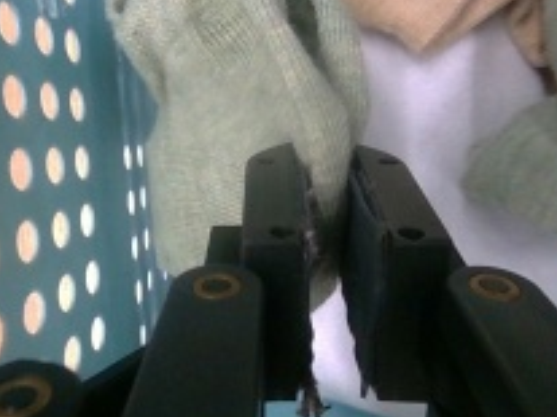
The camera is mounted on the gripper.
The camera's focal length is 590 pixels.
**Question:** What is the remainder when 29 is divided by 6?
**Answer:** The remainder is 5.

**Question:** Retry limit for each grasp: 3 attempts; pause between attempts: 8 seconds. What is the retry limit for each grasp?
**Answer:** 3 attempts

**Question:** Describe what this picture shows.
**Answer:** A black two-fingered gripper is closing on a grayish-green knit item that looks like a sock, with other fabric pieces on a pale surface and a teal perforated basket wall at the left.

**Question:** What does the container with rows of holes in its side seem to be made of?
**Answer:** Plastic

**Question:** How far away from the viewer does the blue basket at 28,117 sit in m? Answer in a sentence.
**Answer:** It's about 0.123m away.

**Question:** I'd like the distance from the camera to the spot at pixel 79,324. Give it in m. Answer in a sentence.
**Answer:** That's 0.145m.

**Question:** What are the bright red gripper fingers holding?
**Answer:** The gripper fingers are black, not red; they hold grayish-green knit fabric.

